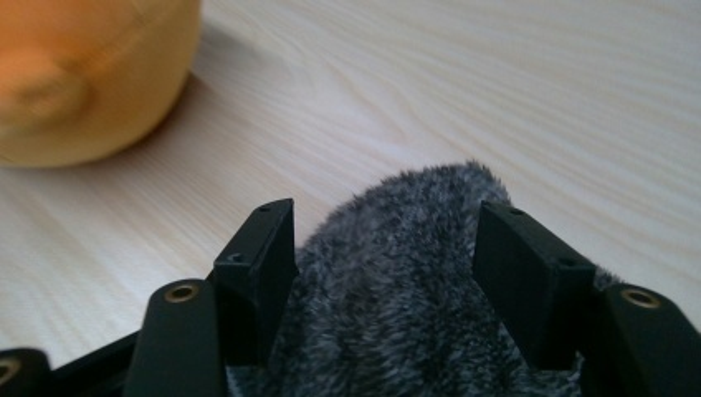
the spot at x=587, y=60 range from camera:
0.203 meters
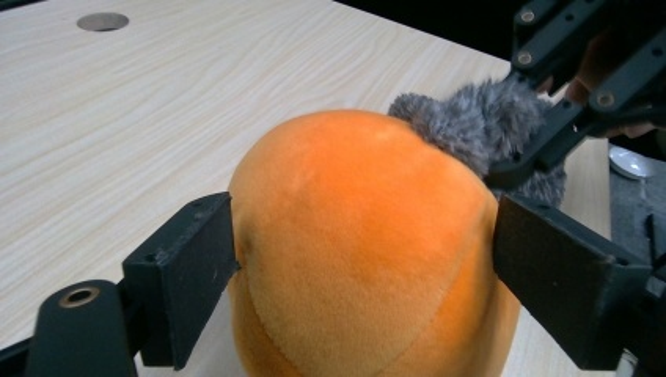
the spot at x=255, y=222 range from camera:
0.103 meters
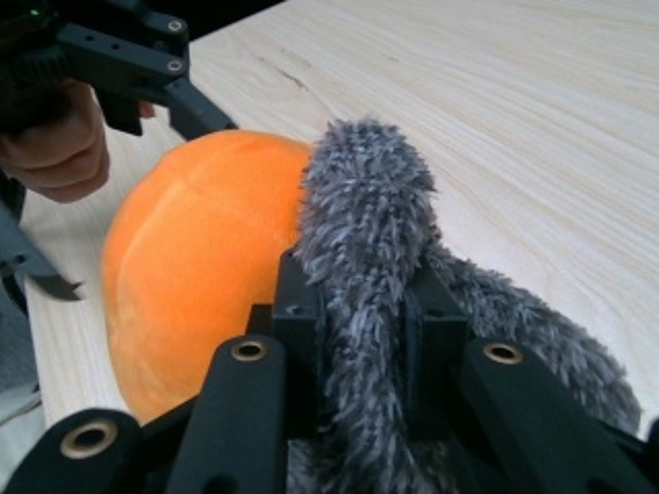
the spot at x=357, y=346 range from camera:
0.076 meters
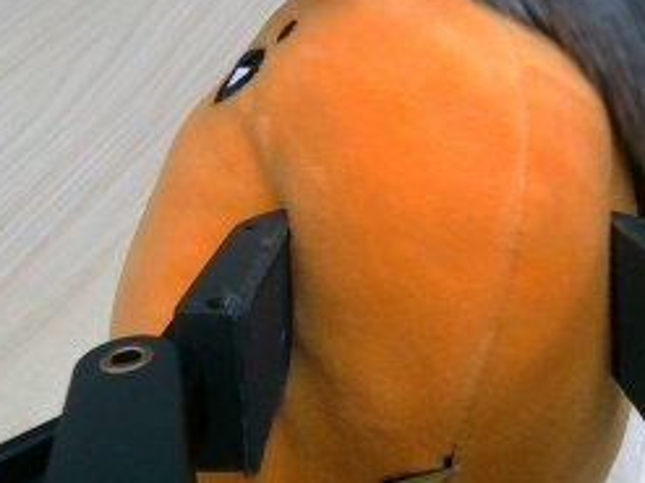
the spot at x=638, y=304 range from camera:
0.077 meters
